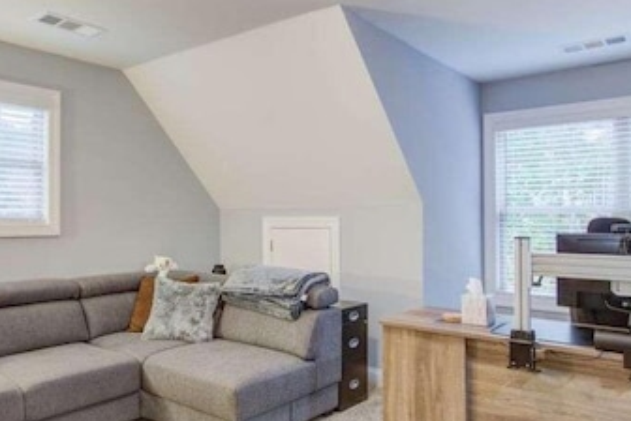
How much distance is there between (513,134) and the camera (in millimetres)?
5151

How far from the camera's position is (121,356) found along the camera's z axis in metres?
3.32

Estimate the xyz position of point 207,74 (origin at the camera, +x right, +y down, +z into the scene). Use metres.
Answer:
(-0.83, -1.03, 4.09)

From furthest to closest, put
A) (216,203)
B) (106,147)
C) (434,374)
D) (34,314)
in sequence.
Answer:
(216,203), (106,147), (34,314), (434,374)

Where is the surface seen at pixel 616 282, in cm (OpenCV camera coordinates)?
(112, 27, 225)

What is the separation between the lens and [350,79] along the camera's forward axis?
3.68 meters

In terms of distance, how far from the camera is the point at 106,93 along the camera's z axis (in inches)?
170

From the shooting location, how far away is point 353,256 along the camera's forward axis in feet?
14.7

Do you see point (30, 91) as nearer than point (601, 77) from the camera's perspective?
Yes

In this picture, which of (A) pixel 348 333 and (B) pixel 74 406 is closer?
(B) pixel 74 406

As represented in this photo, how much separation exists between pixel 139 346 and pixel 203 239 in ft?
5.55

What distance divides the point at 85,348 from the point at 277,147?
80.7 inches

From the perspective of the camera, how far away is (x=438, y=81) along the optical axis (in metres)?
4.50

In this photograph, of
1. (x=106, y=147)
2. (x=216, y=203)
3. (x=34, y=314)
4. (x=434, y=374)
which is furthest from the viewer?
(x=216, y=203)

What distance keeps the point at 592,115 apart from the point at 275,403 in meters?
3.46

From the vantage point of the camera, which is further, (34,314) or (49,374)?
(34,314)

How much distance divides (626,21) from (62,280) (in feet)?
13.5

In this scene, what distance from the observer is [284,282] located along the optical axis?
366 centimetres

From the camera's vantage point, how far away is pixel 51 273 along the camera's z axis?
155 inches

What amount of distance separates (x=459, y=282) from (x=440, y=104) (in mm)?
1476

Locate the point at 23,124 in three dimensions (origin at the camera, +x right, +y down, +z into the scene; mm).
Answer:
(-2120, -618, 3773)

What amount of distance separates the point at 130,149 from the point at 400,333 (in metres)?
2.83

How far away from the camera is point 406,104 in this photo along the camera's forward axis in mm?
4022
